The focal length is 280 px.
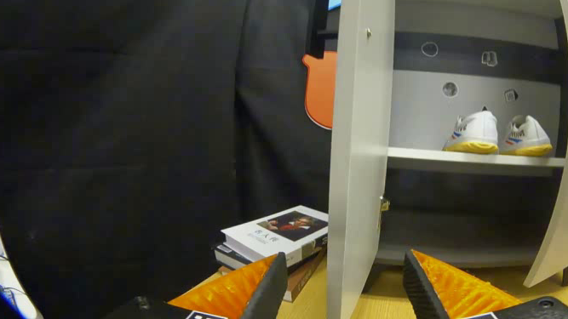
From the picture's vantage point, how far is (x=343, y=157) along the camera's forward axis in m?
0.20

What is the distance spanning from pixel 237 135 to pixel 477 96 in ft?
2.48

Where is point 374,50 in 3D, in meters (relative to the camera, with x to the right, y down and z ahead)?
(0.085, -0.123, 0.239)

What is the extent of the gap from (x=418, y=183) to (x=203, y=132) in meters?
0.66

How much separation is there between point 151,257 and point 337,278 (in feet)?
2.55

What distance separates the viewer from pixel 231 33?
0.85m

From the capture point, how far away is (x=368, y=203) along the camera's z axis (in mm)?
300

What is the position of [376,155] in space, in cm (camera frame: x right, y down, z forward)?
(11.4, -0.5, 32.1)

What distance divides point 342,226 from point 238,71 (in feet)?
2.71

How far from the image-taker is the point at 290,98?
0.87 m

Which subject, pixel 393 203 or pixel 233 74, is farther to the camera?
pixel 233 74

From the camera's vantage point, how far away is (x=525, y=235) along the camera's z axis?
0.40 metres

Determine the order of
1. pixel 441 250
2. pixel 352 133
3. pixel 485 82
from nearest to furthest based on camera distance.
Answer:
pixel 352 133
pixel 441 250
pixel 485 82

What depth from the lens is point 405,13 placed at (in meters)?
0.56

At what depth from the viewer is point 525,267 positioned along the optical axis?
43.3cm

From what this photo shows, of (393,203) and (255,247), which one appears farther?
(393,203)

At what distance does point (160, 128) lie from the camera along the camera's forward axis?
2.443 ft

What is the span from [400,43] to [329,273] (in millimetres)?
634

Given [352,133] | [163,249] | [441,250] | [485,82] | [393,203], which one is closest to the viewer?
[352,133]

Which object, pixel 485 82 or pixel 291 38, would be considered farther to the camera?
pixel 291 38

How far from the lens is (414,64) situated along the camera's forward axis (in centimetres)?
58.9

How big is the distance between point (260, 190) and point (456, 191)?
64.6 centimetres

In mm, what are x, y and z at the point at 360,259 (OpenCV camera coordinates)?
(84, 138, 296)
